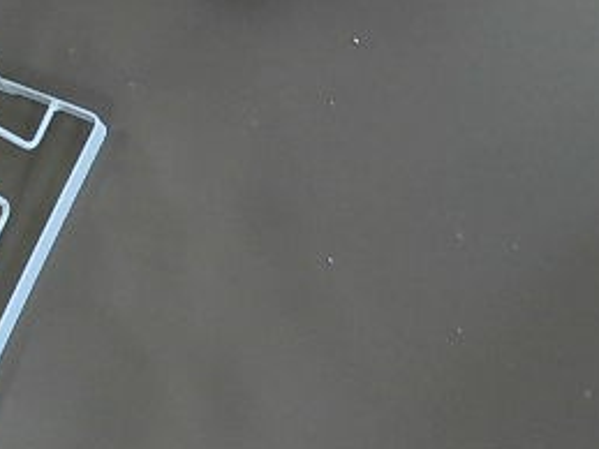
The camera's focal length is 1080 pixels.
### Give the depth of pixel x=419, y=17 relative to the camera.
~0.528 m

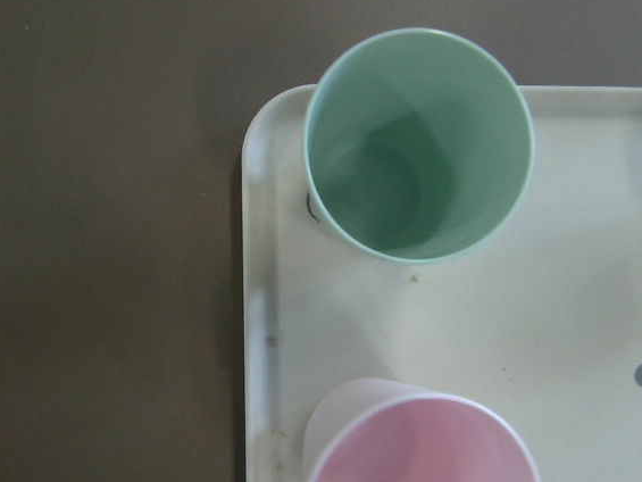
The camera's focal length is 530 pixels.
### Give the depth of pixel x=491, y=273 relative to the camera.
~0.255 m

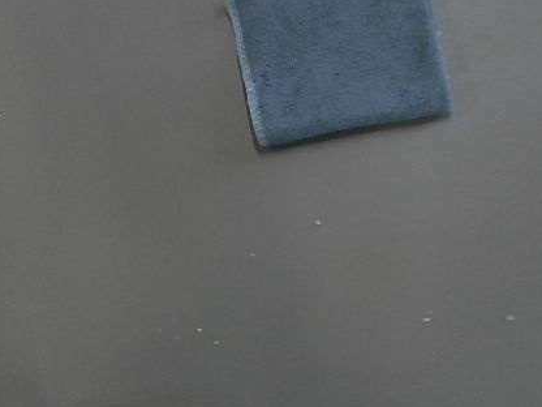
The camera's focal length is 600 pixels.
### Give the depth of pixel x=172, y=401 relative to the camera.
~0.368 m

